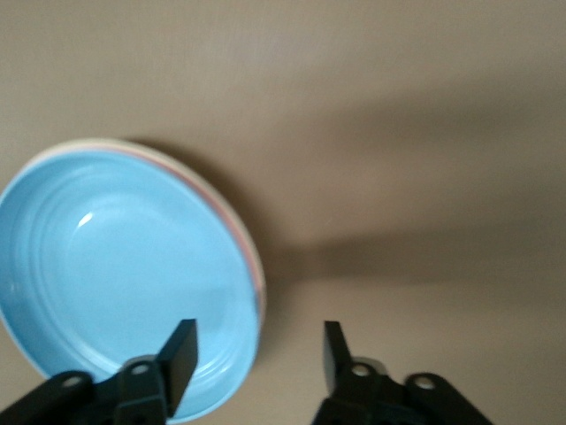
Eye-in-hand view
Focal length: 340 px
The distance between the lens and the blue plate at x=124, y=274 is 24.1 cm.
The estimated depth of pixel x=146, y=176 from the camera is 20.8 cm.
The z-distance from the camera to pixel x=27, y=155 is 24.1 cm.
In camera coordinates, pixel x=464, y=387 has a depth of 24.7 cm.
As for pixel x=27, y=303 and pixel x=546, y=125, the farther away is pixel x=27, y=303.
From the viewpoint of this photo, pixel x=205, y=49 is 19.7 cm away.
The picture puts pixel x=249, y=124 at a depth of 20.8 cm.
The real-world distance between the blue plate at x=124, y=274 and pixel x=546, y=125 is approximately 27.6 cm.
